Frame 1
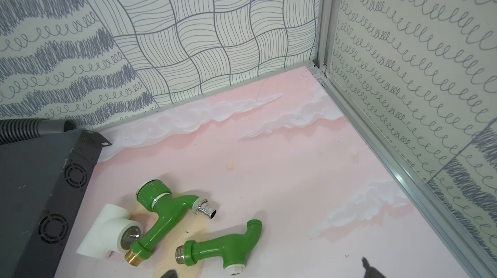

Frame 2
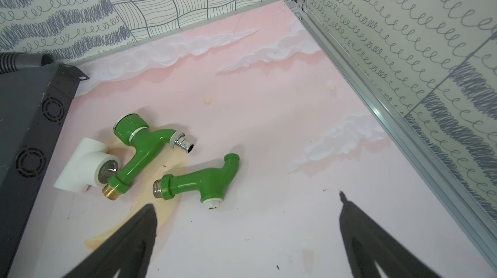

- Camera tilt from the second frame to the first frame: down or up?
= up
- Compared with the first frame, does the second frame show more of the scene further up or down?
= down
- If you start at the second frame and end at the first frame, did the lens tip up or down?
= up
